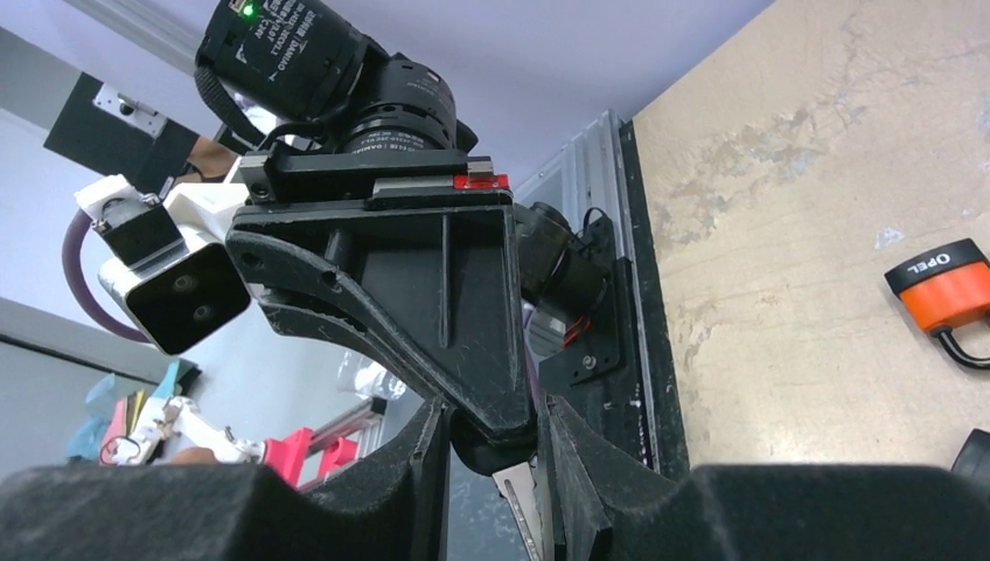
The padlock located at [940, 281] is where the thin key located at [514, 479] needs to go. Does it have to move closer to the camera or farther from the camera? Answer: farther
Are the jaws located left of the padlock located at [940, 281] in this frame? Return a boolean. Answer: True
Where is the thin key located at [514, 479] relative to the padlock located at [940, 281] in the image, left or right? Answer: left
For moving the padlock located at [940, 281] to the thin key located at [514, 479], state the direction in the image: up or down. Answer: down
